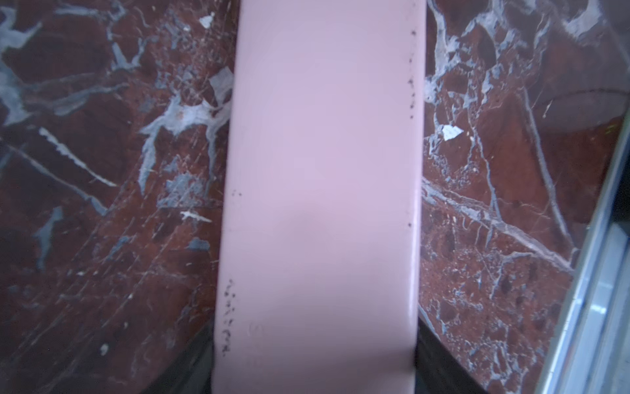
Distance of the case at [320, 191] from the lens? 8.1 centimetres
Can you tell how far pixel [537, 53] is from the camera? 17.3 centimetres
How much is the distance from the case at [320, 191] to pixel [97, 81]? 10.3 centimetres
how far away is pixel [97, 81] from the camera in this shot 9.2 centimetres
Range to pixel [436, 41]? 14.4 centimetres
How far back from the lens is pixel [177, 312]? 9.5 centimetres
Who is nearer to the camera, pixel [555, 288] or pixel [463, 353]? pixel [463, 353]
